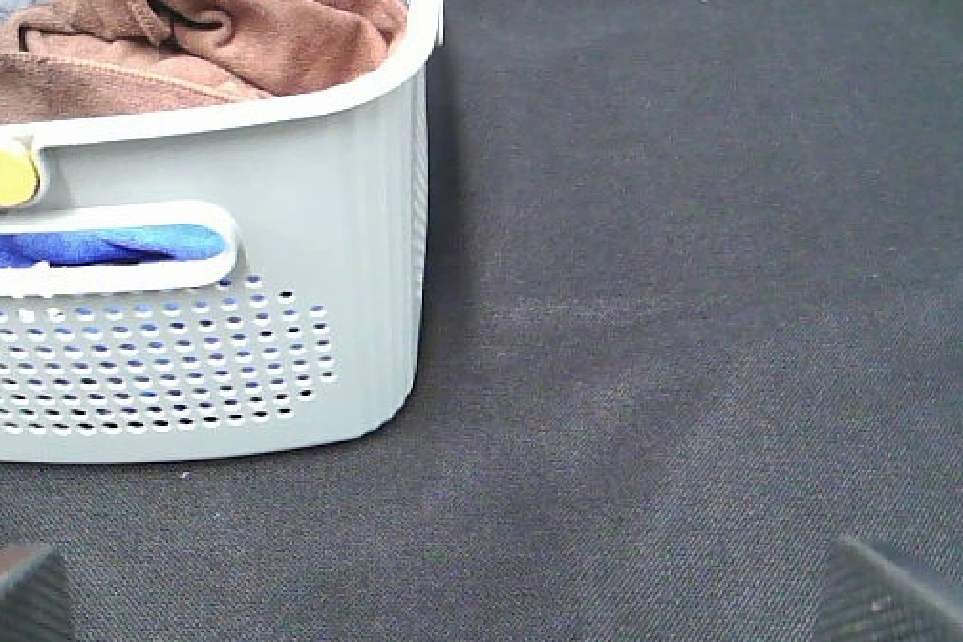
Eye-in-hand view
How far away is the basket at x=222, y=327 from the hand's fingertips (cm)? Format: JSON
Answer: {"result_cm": 24.6}
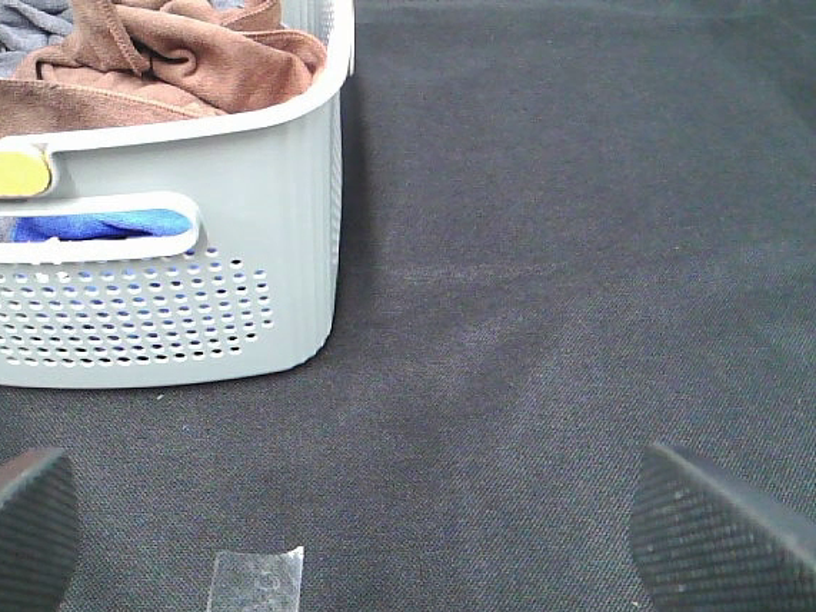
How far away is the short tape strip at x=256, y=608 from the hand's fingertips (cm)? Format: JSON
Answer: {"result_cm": 25.3}
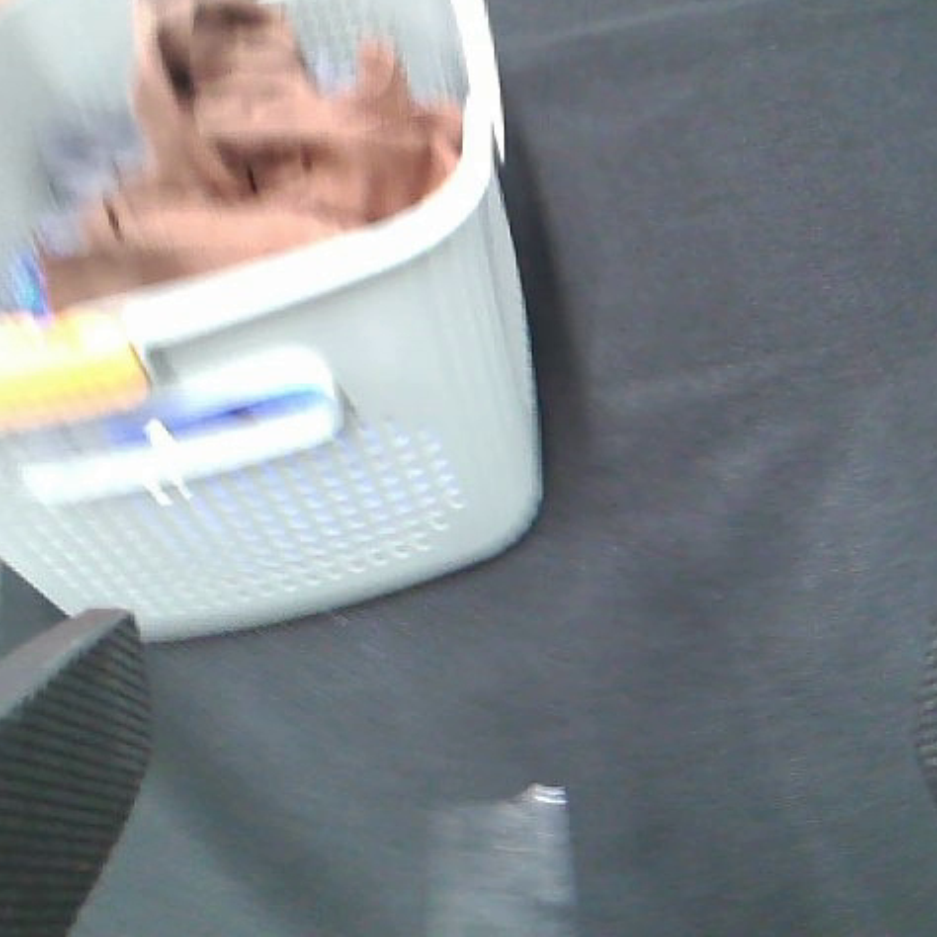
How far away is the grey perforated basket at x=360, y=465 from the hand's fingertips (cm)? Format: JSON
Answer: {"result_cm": 25.8}
